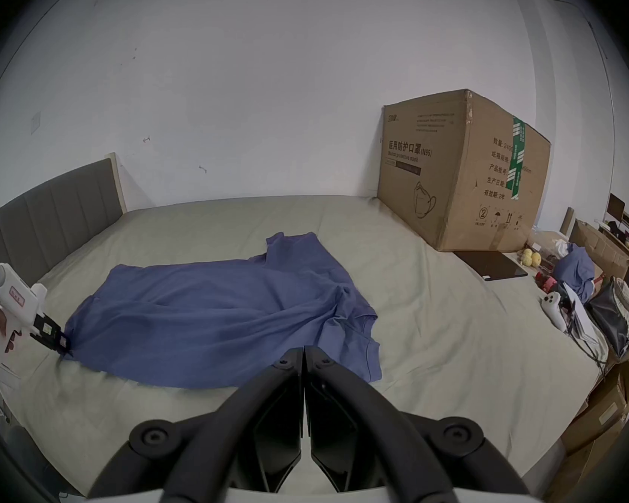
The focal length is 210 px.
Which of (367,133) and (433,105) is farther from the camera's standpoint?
(367,133)

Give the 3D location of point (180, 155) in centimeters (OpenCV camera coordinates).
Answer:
(-68.9, -50.5, 89.2)

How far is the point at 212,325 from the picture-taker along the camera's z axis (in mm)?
322

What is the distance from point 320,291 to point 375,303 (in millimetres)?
110

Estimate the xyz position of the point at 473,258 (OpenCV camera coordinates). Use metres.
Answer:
(0.510, 0.020, 0.562)

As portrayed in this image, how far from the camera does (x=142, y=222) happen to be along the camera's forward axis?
2.496 ft

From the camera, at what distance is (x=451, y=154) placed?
1.623 ft

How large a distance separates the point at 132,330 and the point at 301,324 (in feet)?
1.049

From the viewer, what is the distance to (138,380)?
0.206m

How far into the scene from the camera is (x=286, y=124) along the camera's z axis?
2.947 feet

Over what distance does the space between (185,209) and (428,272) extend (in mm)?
1015

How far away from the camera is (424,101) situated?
1.853 ft

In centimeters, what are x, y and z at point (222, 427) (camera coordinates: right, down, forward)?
(-2.6, 5.1, 4.4)

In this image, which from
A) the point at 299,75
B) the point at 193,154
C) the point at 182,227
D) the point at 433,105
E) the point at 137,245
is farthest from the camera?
the point at 193,154

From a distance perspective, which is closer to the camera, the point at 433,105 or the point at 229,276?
the point at 229,276

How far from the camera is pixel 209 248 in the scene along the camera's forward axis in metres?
0.560

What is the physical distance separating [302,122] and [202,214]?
0.626 m

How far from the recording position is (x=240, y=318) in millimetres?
343

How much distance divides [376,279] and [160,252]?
609 millimetres

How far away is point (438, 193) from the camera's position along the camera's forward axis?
0.582 meters

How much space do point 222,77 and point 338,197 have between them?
845 millimetres

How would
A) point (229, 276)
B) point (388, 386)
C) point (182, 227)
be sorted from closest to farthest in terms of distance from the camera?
point (388, 386)
point (229, 276)
point (182, 227)

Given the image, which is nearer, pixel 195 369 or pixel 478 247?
pixel 195 369
